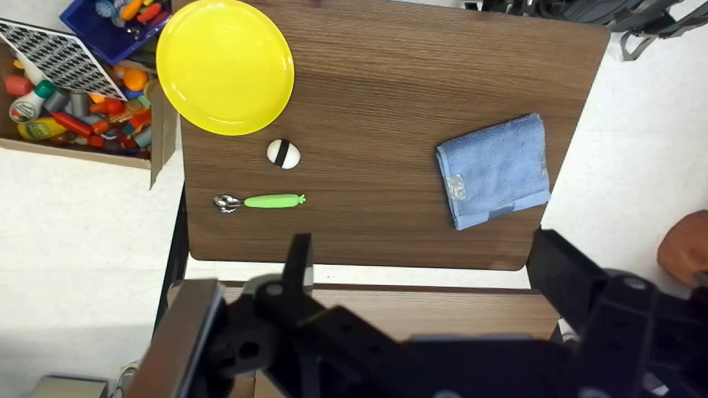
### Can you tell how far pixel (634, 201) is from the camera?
~62.5 inches

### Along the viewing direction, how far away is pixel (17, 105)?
~42.1 inches

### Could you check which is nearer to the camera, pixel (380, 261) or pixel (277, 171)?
pixel (277, 171)

